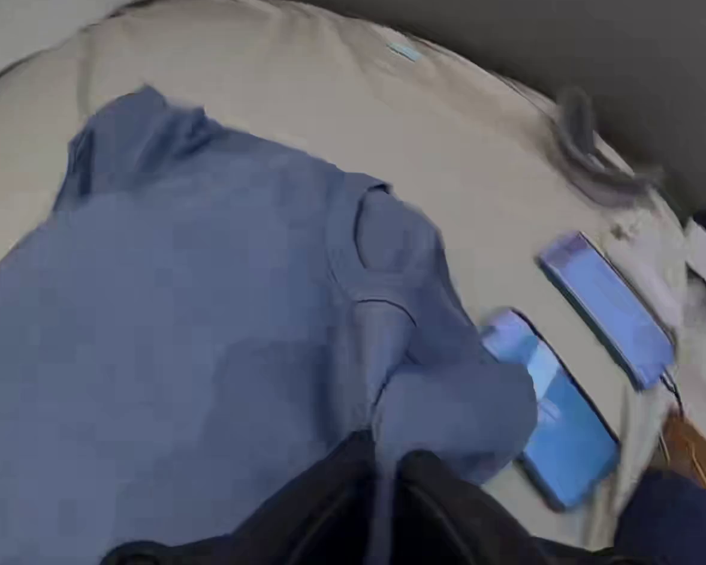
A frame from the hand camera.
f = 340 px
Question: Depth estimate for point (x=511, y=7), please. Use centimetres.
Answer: 37.8 cm

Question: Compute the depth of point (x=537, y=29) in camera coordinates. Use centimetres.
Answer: 37.6 cm

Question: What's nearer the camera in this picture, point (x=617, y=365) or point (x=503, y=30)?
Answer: point (x=617, y=365)

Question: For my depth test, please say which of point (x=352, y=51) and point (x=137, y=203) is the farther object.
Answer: point (x=352, y=51)

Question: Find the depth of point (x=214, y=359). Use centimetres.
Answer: 18.9 cm

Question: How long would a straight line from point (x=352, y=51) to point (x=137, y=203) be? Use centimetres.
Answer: 40.3 cm

